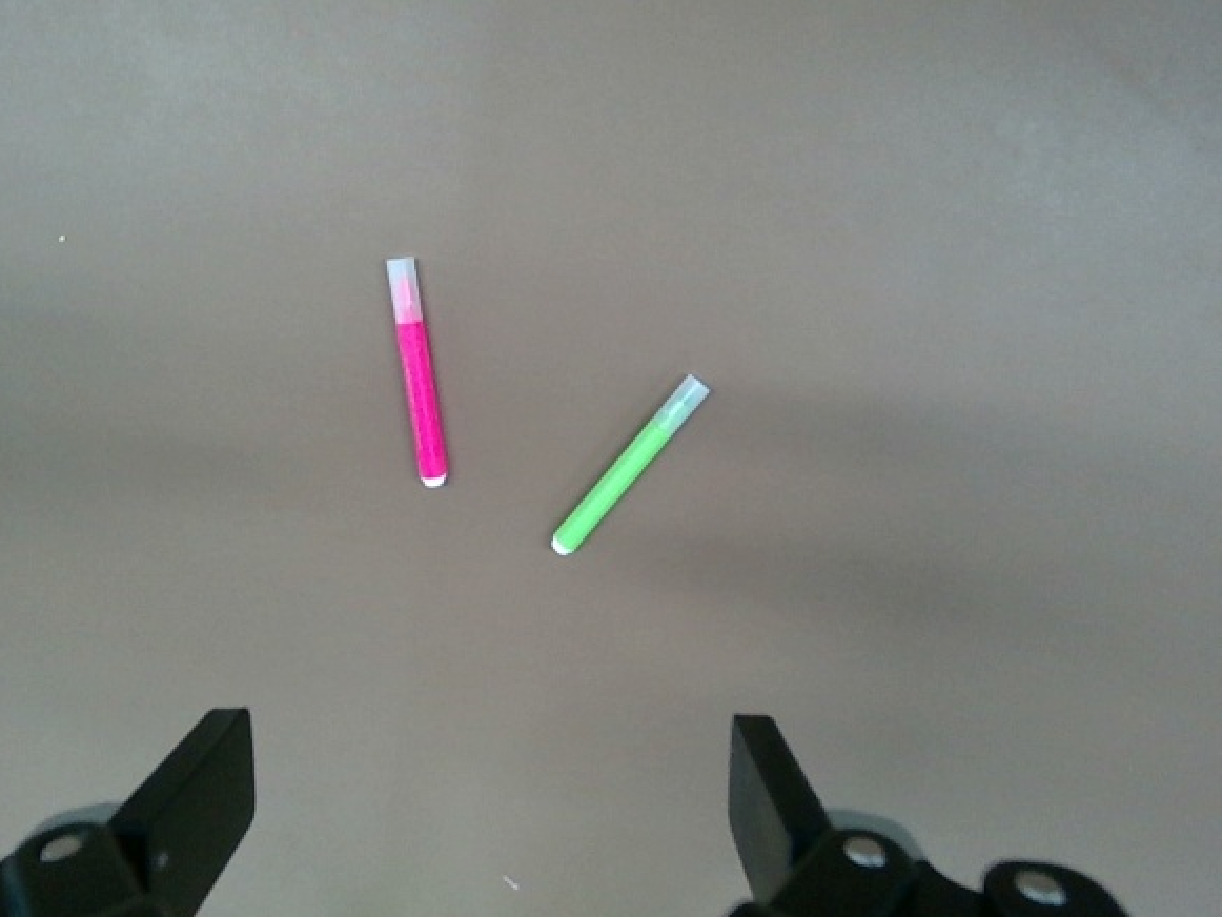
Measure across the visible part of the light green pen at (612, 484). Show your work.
Real size ≈ 13.3 cm
Edge pixels: (555, 552), (701, 380)
Size in the image = √((701 − 555)² + (552 − 380)²) = 226 px
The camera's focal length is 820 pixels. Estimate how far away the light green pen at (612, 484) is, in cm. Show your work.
Depth = focal length × real size / size in the image = 820 × 13.3 / 226 = 48.3 cm
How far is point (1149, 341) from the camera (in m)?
0.46
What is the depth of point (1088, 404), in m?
0.47
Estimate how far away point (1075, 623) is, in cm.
51.0
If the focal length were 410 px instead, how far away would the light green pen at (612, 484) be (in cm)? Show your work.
Depth = focal length × real size / size in the image = 410 × 13.3 / 226 = 24.1 cm
